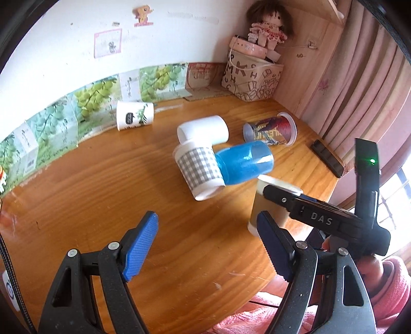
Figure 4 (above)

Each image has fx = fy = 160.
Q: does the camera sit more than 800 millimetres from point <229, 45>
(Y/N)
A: N.
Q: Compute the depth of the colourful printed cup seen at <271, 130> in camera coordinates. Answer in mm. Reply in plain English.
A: Estimated at 317 millimetres.
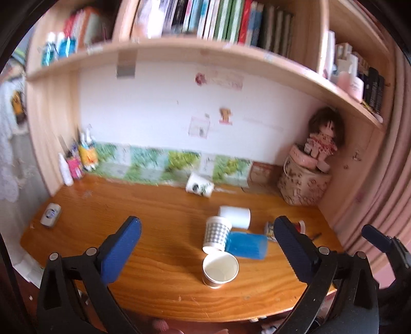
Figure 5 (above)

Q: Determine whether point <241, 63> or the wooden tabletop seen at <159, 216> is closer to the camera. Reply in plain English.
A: Point <241, 63> is closer to the camera.
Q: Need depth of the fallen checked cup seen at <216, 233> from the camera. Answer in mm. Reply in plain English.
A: Depth: 357 millimetres.
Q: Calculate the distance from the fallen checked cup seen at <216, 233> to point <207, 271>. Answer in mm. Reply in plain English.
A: My estimate is 96 millimetres.
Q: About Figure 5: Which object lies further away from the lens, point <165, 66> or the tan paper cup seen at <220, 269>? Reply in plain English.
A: Point <165, 66>, by depth.
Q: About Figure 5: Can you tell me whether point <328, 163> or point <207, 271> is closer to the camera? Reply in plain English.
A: It's point <207, 271>.
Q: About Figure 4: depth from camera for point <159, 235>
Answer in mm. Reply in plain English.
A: I'd estimate 214 millimetres.
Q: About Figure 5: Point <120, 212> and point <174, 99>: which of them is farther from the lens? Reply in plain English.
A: It would be point <174, 99>.
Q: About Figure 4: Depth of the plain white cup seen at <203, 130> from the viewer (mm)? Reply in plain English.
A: That's 287 millimetres.
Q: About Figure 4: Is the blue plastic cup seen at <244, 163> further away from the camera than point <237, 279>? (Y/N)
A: Y.
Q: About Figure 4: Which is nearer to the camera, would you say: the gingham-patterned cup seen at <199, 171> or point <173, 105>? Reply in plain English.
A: The gingham-patterned cup seen at <199, 171> is nearer.
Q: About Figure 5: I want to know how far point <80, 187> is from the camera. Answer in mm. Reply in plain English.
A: It's roughly 464 millimetres from the lens.
